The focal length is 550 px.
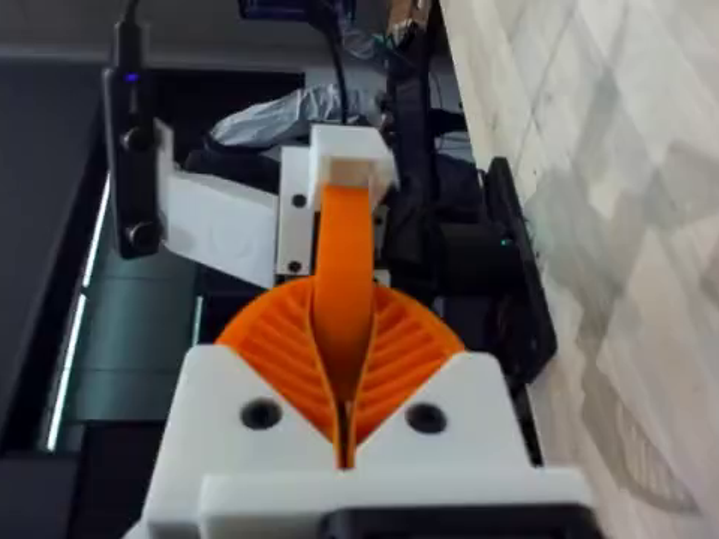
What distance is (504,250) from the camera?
467 millimetres

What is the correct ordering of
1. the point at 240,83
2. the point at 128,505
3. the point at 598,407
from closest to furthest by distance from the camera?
the point at 598,407, the point at 128,505, the point at 240,83

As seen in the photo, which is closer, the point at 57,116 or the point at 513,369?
the point at 513,369

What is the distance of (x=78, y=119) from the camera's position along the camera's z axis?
2.84 metres

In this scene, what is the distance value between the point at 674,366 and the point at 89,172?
2941 mm

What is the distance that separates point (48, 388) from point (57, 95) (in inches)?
63.05

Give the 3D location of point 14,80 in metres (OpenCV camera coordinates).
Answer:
(-1.891, -1.040, 2.873)

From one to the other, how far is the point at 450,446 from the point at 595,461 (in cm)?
27.6

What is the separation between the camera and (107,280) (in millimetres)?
3090

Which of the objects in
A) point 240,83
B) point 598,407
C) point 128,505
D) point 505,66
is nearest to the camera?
point 598,407

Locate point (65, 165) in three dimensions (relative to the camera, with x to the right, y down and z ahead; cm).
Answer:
(-148.7, -52.6, 267.3)

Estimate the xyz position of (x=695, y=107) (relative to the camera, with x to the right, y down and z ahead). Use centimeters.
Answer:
(16.2, -7.9, 27.4)

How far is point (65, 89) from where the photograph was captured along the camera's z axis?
9.573 feet

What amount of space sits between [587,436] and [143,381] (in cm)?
287.2

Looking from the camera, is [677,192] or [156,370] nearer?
[677,192]

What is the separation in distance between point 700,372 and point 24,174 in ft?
9.81

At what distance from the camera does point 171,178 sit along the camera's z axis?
1.213ft

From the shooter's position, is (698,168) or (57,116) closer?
(698,168)

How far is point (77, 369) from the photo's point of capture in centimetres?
282.7

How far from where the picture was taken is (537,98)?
47.1cm

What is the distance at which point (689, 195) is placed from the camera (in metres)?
0.28

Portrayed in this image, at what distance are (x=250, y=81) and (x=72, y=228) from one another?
2232mm

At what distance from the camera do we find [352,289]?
0.566 feet
